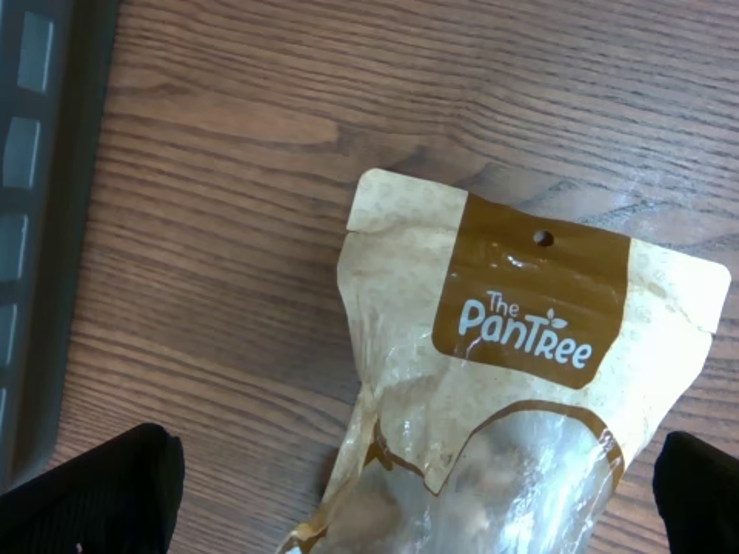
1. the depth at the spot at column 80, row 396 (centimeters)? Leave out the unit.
26.7
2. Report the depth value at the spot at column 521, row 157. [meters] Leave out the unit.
0.205
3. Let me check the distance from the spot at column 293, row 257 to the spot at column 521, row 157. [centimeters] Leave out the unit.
11.0
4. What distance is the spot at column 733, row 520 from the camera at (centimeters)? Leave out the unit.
6.9
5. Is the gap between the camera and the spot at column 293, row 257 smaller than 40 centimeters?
yes
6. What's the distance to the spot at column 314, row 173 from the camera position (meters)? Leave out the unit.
0.226
